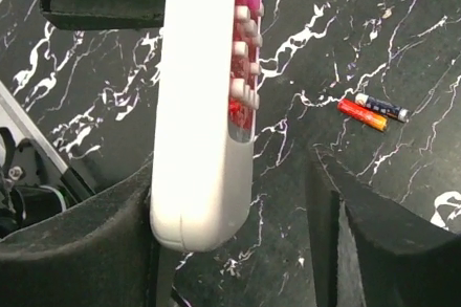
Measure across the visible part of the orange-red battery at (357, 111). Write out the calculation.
Physical span ≈ 4.3 cm
Edge pixels: (339, 102), (386, 126)
Apparent span = √((386 − 339)² + (126 − 102)²) = 53 px
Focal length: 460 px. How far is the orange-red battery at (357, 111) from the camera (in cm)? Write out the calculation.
Distance from the camera = focal length × physical span / apparent span = 460 × 4.3 / 53 = 37.3 cm
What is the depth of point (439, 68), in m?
0.36
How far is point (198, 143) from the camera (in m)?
0.10
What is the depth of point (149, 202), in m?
0.10
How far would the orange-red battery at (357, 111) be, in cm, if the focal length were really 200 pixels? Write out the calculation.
Distance from the camera = focal length × physical span / apparent span = 200 × 4.3 / 53 = 16.2 cm
